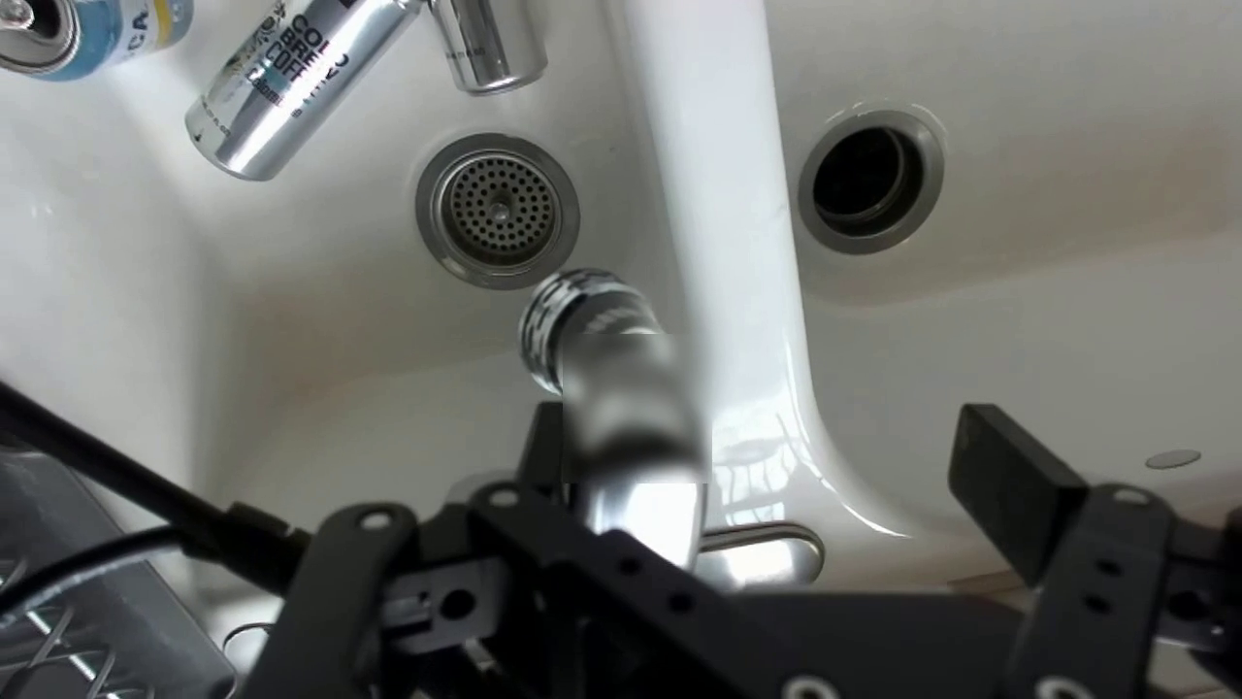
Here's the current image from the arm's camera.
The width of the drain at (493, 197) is 115 mm.
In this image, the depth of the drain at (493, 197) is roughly 508 mm.
